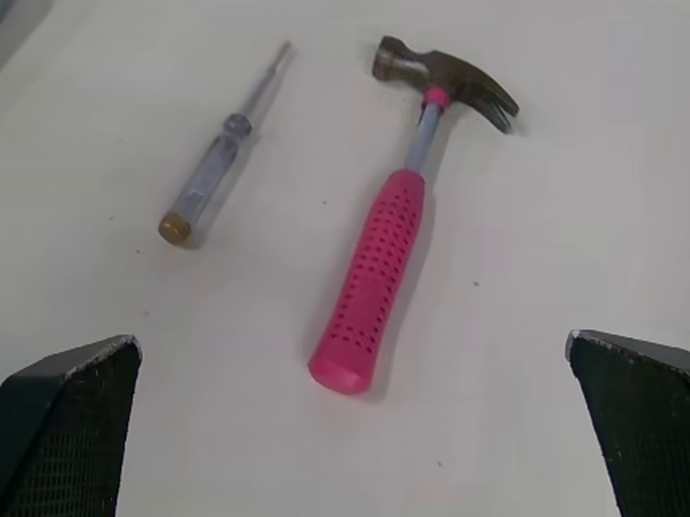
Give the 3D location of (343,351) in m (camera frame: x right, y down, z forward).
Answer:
(-0.001, 0.033, 0.223)

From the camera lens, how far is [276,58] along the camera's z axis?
1.028ft

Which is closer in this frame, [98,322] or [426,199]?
[98,322]

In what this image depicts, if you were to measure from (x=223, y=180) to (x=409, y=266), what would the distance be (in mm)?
88

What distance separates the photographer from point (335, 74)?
31.2 cm

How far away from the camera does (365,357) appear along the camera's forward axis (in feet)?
0.730

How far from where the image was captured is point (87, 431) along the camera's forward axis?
0.074 metres

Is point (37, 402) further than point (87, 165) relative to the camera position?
No

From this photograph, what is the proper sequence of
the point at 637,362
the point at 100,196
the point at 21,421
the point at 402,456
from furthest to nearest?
the point at 100,196, the point at 402,456, the point at 637,362, the point at 21,421

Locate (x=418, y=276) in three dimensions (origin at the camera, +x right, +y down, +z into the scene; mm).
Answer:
(29, 7, 254)

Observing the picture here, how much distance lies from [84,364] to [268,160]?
0.209 metres

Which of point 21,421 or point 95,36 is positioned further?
point 95,36

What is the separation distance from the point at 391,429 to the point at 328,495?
0.105 ft

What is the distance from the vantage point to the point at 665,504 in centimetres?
7.7

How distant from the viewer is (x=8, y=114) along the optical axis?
277 millimetres

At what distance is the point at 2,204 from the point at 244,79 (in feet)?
0.406

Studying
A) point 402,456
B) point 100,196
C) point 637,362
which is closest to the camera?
point 637,362

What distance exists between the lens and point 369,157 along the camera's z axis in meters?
0.286

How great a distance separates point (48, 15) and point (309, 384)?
234 mm

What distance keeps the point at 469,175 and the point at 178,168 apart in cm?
12.8

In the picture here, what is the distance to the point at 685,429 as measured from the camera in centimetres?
7.4

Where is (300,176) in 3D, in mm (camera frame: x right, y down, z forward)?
(-20, -35, 276)

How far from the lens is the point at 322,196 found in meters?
0.272
